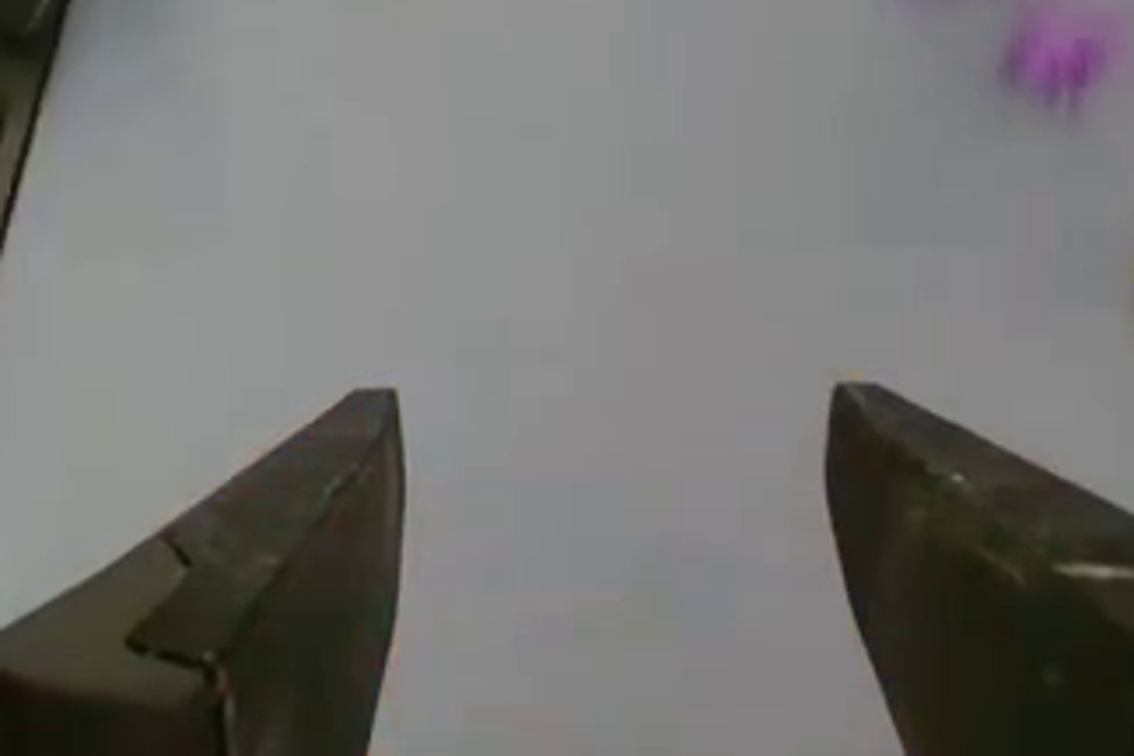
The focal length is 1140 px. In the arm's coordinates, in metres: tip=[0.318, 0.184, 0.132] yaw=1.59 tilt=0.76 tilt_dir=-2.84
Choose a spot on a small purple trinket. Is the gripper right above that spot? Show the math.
Small purple trinket: at (1065, 40)
Going straight down, the gripper lands at: (722, 585)
Gap right in the image ≈ 0.082 m
Gap up in the image ≈ 0.115 m
Image right, in the arm's axes = (cos(yaw), sin(yaw)) = (cos(1.59), sin(1.59)) = (-0.019, 1.000)
Image up, in the arm's axes = (-sin(yaw), cos(yaw)) = (-1.000, -0.019)
Move = gap right * image right + gap up * image up = 0.082 * (-0.019, 1.000) + 0.115 * (-1.000, -0.019) = (-0.117, 0.080) m
Goal = tip + move = (0.318, 0.184) + (-0.117, 0.080) = (0.201, 0.264) m
Length of the move = sqrt((-0.117)^2 + 0.080^2) = 0.142 m
Lined up (within 0.02 m)? 0.142 >= 0.02, so no
